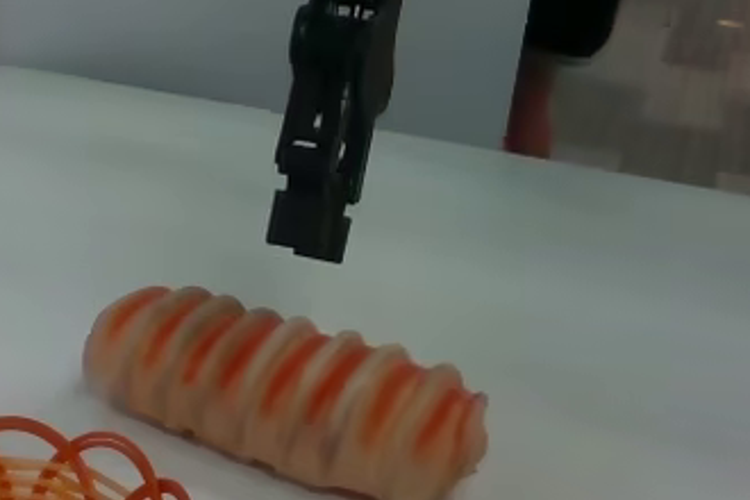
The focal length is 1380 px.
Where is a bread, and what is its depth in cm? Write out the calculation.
Position in the image: (348, 414)
Endpoints: (90, 338), (482, 454)
Apparent size = sqrt((482 - 90)^2 + (454 - 338)^2) = 409 px
Actual size: about 14.0 cm
Distance from the camera = focal length * actual size / apparent size = 1380 * 14.0 / 409 = 47.2 cm
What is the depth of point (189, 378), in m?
0.458
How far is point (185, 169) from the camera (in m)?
0.750
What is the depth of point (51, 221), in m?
0.654
